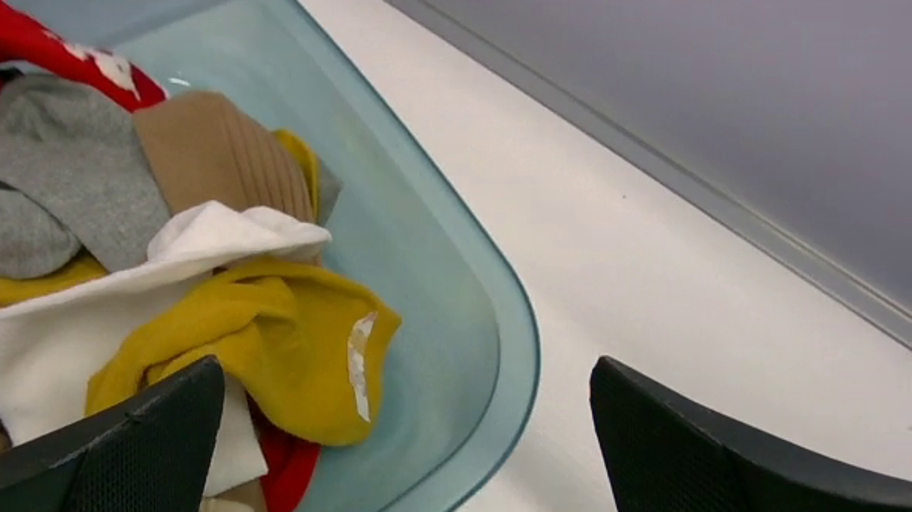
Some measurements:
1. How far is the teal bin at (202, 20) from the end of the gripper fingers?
The gap is 30.5 centimeters.
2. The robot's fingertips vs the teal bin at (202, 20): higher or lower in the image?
In the image, the robot's fingertips appear lower than the teal bin at (202, 20).
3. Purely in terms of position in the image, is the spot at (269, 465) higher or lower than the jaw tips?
In the image, the spot at (269, 465) appears lower than the jaw tips.
